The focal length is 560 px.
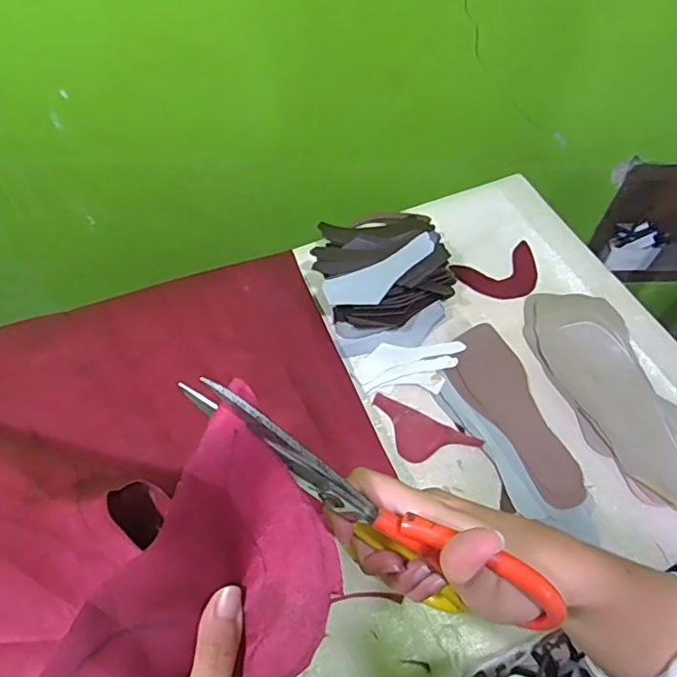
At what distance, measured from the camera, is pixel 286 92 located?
1.024 meters

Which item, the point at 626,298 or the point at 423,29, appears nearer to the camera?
the point at 626,298

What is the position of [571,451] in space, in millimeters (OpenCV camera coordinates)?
(283, 138, 672)

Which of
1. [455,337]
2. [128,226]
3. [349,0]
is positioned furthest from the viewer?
[128,226]

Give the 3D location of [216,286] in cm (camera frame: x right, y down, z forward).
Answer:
(-17.5, -7.5, 82.0)

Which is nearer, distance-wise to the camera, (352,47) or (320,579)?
(320,579)

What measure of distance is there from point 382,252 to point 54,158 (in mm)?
770

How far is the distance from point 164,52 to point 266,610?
967 millimetres

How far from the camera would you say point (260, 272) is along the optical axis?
0.825 meters

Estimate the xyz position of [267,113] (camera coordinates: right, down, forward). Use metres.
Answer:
(-0.131, -0.415, 1.057)

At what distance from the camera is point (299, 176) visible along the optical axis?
45.48 inches

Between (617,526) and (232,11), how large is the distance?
0.924 m

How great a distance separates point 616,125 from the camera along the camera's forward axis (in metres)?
1.093

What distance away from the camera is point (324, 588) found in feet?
0.806

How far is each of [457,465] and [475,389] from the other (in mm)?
103

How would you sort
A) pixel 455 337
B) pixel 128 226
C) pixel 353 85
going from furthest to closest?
pixel 128 226, pixel 353 85, pixel 455 337

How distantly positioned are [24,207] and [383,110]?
793 mm

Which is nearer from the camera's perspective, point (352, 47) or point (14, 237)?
point (352, 47)

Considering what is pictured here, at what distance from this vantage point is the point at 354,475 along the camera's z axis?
0.960 ft

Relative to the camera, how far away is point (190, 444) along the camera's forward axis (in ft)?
2.207

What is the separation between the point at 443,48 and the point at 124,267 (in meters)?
0.894

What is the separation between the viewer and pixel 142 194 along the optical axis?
1205mm

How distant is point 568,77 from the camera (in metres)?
1.023
